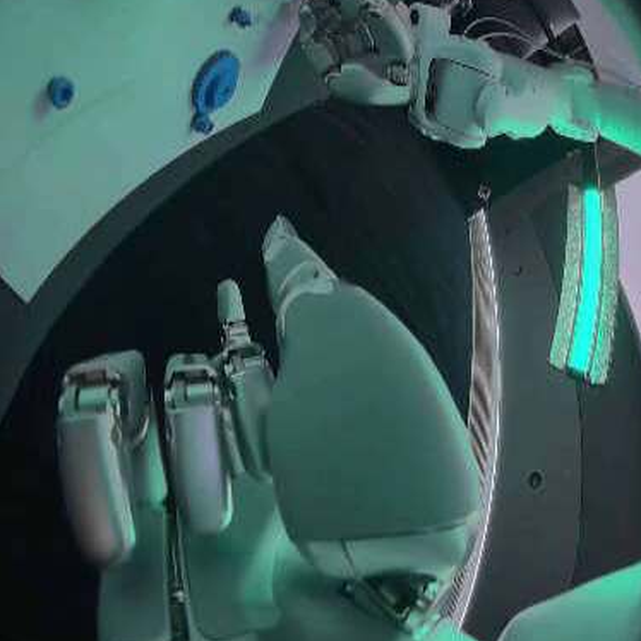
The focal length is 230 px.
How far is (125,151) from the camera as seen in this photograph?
13.6 cm

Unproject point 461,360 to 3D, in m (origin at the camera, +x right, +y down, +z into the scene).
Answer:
(0.984, 0.212, 1.438)

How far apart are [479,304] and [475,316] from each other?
0.120 metres

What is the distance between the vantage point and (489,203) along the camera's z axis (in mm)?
2393

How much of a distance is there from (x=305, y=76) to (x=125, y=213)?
398 mm

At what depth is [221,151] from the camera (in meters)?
0.333

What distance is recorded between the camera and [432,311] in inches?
50.91

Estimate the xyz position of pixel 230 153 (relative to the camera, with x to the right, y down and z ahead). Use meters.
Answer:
(-0.156, -0.245, 0.357)

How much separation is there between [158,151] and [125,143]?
53 millimetres

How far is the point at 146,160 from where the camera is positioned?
170 millimetres

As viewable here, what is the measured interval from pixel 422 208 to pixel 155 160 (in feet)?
5.823

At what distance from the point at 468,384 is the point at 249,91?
176.3cm

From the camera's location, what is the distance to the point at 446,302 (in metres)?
1.450

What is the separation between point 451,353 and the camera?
134.9cm

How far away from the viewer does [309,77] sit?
0.390m

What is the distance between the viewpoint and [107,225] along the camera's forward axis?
0.175 metres

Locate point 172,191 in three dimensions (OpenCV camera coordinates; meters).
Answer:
(-0.209, -0.153, 0.269)

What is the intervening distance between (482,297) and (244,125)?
7.074ft
